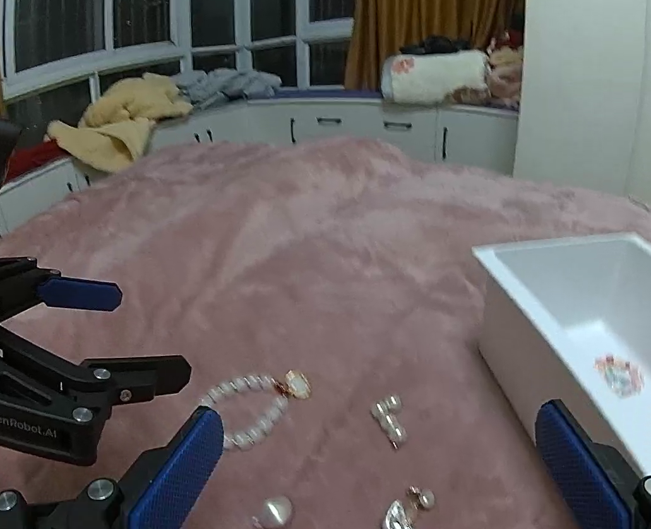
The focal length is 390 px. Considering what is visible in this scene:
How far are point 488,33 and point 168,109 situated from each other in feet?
5.040

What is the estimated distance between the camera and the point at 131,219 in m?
0.643

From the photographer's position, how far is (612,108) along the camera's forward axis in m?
0.872

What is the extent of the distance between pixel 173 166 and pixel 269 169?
431 mm

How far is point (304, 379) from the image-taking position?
11.28 inches

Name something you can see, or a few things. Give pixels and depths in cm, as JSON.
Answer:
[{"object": "silver earring", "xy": [403, 519], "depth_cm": 18.9}, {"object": "pearl clip", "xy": [391, 421], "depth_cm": 24.8}, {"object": "white box", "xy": [507, 329], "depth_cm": 24.9}]

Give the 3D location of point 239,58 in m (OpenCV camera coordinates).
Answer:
(-0.696, -1.567, 2.625)

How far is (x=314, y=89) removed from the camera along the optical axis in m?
2.249

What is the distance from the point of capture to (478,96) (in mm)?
1379

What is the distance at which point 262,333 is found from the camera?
1.063 feet

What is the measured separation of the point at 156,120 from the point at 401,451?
175.6 centimetres

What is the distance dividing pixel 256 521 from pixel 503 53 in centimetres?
173.2

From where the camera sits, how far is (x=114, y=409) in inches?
10.23

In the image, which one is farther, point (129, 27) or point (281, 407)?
point (129, 27)

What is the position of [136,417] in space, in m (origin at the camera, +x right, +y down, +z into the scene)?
(-0.146, 0.110, 0.253)

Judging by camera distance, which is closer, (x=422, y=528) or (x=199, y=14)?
(x=422, y=528)

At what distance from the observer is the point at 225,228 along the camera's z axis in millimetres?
451

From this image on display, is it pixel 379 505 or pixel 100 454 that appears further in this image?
pixel 100 454
